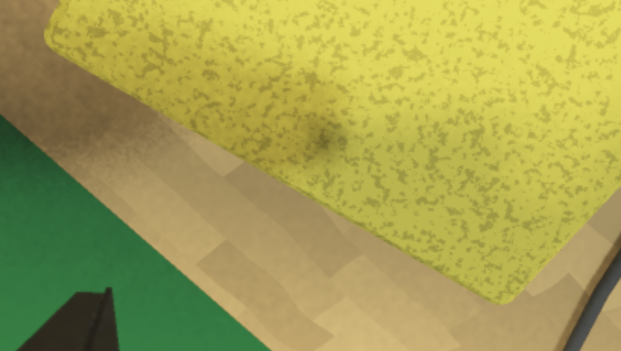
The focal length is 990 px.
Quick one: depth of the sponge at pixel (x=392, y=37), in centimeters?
~18.7 centimeters.
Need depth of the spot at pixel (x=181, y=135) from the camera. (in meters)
~0.236 meters.
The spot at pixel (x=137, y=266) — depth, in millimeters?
~258 millimeters.
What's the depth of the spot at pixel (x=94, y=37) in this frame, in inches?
~7.5 inches.
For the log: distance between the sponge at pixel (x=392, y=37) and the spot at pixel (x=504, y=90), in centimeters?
~2.5 centimeters.
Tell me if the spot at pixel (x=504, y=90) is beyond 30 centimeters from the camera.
No.
